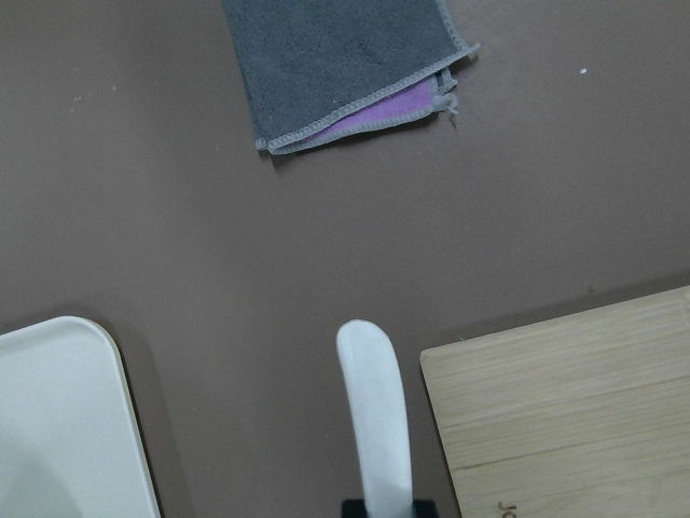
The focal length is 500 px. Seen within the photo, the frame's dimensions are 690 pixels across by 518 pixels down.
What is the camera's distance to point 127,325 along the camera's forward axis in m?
0.324

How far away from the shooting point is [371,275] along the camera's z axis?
297mm

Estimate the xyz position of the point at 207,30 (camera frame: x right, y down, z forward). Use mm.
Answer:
(-89, -145, 320)

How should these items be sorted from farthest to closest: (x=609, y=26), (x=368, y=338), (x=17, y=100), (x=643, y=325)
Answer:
(x=17, y=100), (x=609, y=26), (x=643, y=325), (x=368, y=338)

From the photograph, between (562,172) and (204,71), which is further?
(204,71)

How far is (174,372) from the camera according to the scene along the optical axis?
1.040ft

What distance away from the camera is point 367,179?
0.299 meters

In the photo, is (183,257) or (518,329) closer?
(518,329)

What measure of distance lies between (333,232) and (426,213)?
0.185ft

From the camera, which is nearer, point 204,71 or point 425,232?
point 425,232

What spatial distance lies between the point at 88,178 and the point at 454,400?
271 millimetres

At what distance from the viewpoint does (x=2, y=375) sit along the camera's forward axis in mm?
337

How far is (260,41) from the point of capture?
0.988 feet

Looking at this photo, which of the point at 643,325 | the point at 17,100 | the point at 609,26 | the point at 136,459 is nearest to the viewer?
the point at 643,325

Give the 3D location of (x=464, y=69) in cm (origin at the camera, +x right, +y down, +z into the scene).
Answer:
(6.9, -10.9, 29.1)

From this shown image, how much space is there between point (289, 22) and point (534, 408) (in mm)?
260

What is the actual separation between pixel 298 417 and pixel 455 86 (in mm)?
217

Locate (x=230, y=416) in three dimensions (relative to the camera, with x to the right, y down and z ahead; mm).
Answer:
(-72, 98, 310)

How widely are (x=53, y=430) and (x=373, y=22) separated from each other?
330mm

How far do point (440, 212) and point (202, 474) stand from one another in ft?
0.717

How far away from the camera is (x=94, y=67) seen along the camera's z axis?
13.13 inches

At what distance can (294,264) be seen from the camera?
305 mm

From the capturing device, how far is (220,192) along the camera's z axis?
31.5 centimetres
